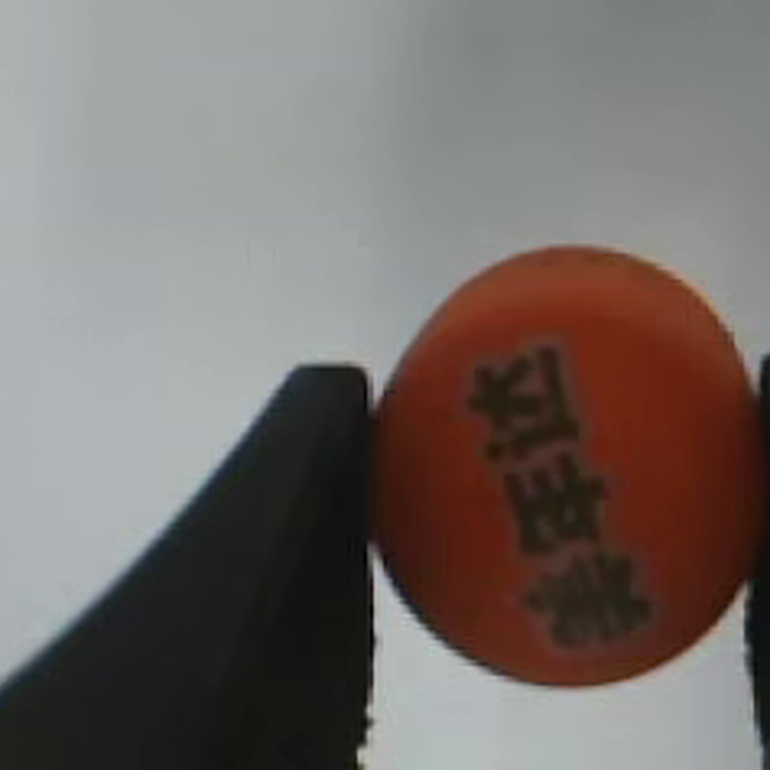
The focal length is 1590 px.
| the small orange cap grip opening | 26 millimeters |
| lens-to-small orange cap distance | 105 millimeters |
